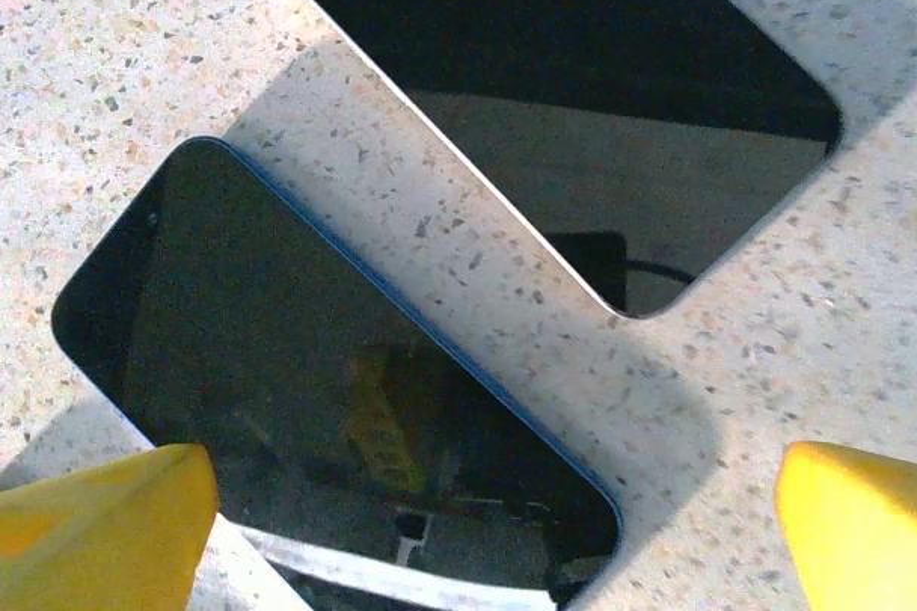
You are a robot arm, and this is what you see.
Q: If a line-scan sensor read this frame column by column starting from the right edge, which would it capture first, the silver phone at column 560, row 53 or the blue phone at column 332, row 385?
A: the silver phone
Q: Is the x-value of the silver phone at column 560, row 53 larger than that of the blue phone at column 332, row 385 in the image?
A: yes
